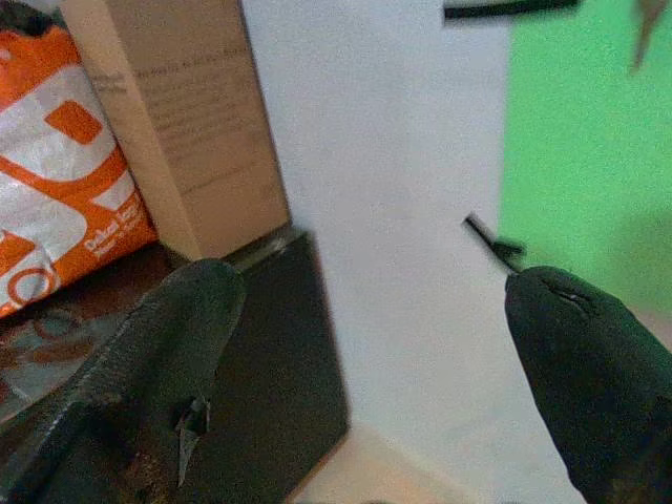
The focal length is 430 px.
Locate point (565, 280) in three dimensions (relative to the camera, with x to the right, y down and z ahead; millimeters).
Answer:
(46, 6, 86)

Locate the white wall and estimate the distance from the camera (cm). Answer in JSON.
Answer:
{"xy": [387, 158], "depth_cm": 50.0}

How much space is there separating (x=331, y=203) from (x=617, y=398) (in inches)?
21.93

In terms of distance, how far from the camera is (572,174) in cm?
36.7

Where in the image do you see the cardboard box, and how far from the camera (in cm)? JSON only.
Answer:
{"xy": [184, 116], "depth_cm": 51.9}

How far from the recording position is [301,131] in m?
0.581

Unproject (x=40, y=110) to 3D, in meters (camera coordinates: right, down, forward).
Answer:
(-0.372, -0.178, 0.529)

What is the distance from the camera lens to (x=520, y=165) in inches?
15.57

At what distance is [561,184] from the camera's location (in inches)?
14.89

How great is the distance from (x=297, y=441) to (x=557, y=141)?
0.680 metres

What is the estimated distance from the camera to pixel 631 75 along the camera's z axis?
12.06 inches

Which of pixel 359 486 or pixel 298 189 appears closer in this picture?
pixel 298 189

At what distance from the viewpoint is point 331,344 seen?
784 millimetres

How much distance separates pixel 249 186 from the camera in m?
0.612

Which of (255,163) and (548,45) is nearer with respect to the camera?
(548,45)

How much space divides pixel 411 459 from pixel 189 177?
0.659 meters

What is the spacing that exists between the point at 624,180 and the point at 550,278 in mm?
323

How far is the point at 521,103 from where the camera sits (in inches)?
14.50

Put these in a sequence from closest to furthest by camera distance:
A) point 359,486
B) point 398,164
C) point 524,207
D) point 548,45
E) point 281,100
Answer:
1. point 548,45
2. point 524,207
3. point 398,164
4. point 281,100
5. point 359,486
